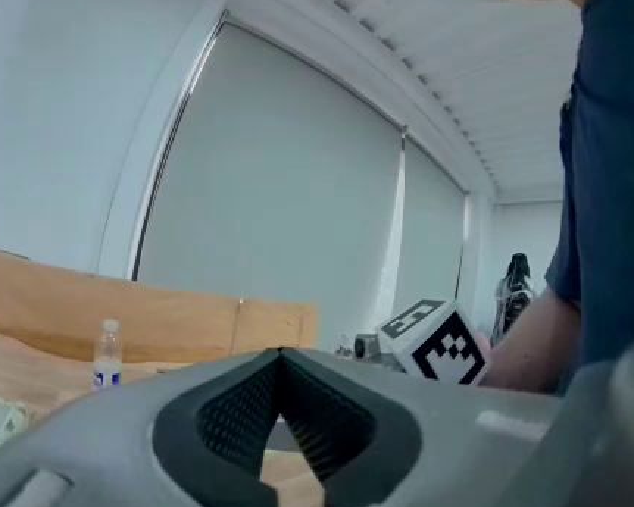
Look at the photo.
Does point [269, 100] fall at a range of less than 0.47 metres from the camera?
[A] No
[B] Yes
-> A
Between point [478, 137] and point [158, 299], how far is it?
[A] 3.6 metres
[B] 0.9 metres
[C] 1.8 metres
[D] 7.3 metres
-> A
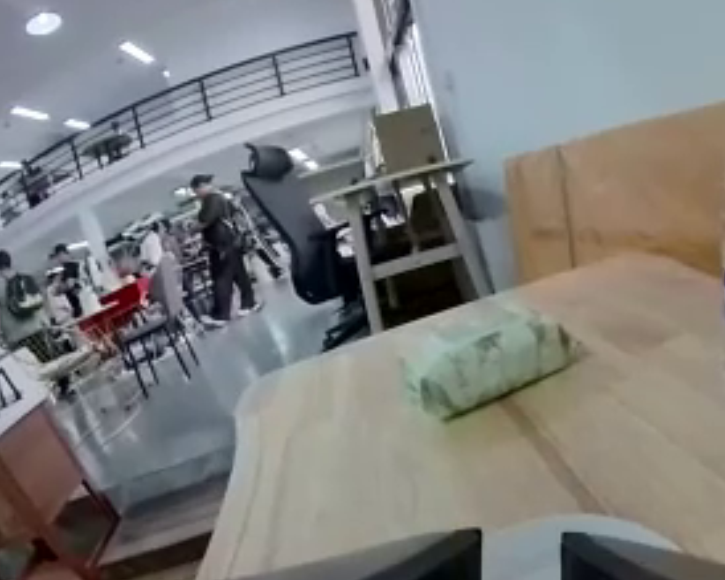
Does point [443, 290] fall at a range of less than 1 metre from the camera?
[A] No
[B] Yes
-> A
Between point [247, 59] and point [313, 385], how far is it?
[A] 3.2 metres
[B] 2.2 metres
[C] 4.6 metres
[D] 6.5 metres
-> D
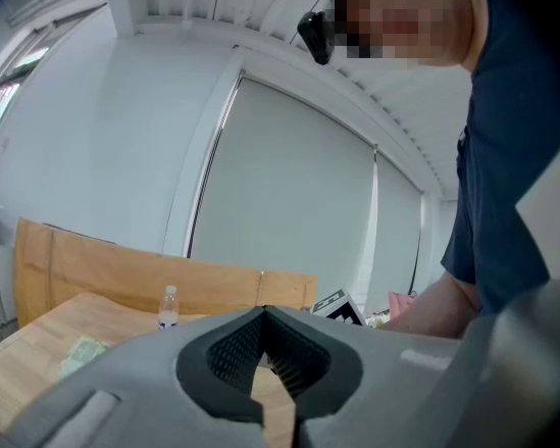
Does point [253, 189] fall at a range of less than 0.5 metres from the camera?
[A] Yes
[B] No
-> B
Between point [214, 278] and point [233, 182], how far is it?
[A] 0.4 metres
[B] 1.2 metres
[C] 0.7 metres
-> C
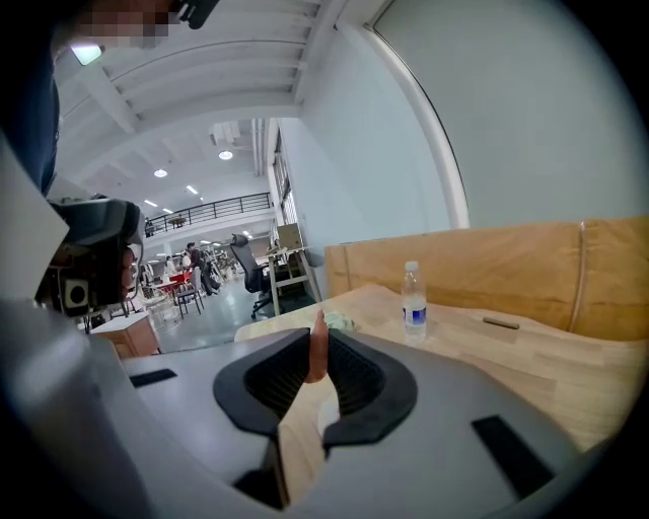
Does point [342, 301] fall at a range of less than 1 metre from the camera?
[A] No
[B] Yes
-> B
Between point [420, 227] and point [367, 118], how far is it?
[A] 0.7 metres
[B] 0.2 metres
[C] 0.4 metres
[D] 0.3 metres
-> A
